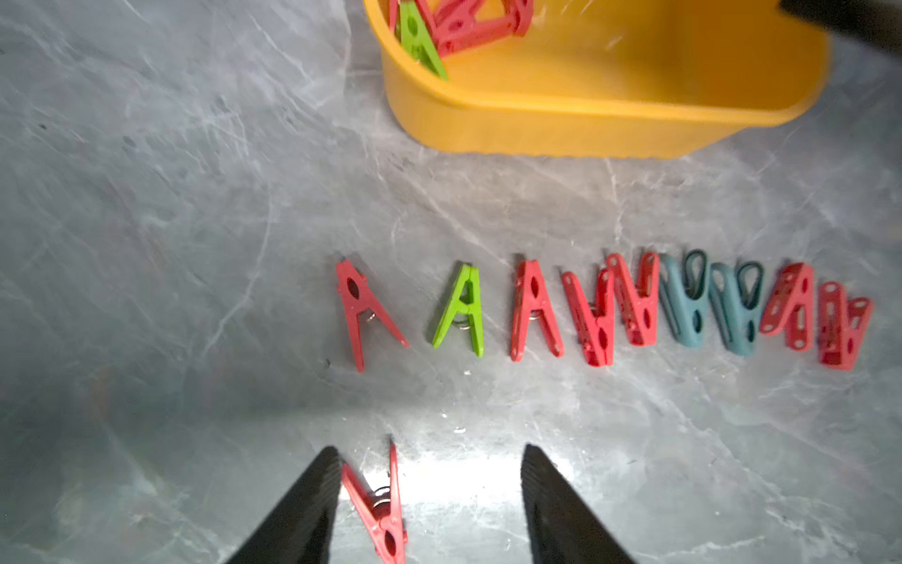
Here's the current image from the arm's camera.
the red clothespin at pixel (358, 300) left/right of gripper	left
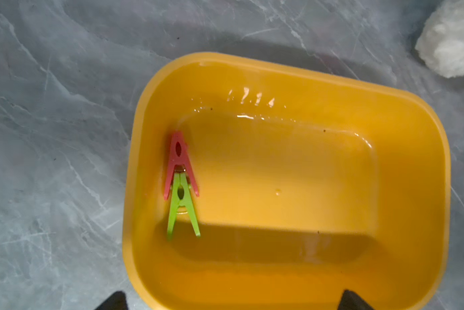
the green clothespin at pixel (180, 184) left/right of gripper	left
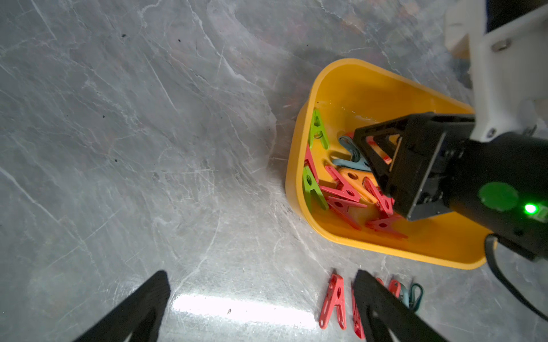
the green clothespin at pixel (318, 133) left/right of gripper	right
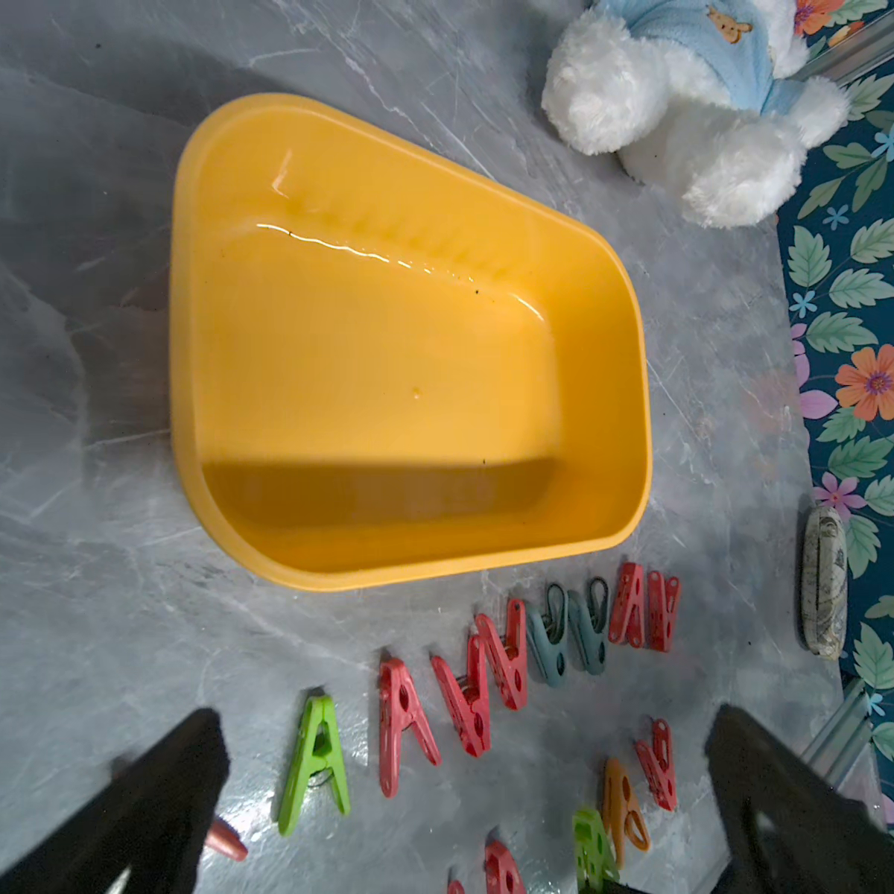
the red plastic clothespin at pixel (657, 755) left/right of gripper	right
